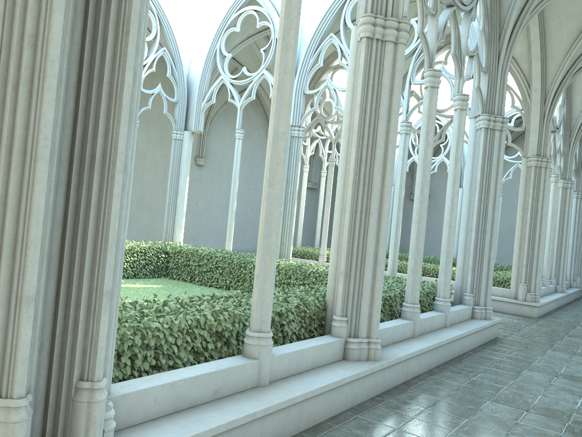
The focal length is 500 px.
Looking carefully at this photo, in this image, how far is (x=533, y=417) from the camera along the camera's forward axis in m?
5.19

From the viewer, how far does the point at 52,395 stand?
268 centimetres

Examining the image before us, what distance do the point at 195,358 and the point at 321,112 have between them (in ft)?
45.7

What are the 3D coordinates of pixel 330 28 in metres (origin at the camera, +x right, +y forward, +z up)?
(0.94, 12.04, 4.53)

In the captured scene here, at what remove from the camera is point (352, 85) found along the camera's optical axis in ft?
18.8

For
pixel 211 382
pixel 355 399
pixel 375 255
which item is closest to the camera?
pixel 211 382

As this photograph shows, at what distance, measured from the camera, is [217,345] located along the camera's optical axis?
4.36 meters

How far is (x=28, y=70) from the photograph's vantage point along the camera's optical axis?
7.76 feet

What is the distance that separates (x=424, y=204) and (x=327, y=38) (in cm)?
614

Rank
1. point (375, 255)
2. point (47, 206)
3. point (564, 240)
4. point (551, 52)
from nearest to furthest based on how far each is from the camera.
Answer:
point (47, 206), point (375, 255), point (551, 52), point (564, 240)

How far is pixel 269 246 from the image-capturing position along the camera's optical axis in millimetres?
4279

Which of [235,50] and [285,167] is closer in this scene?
[285,167]

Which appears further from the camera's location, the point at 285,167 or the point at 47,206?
the point at 285,167

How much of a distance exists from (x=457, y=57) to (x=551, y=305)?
9354mm

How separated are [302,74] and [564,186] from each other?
10233 mm

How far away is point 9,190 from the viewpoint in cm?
235

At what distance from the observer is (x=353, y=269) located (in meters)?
5.41

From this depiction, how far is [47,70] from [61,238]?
2.84ft

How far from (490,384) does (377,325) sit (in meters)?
1.91

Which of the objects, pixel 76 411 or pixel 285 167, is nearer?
pixel 76 411

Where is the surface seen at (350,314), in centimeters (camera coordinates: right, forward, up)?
(64, 543, -103)

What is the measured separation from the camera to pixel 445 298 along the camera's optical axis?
7.99 meters

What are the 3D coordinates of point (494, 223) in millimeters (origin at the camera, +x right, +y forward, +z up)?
(3716, 9217, -88)
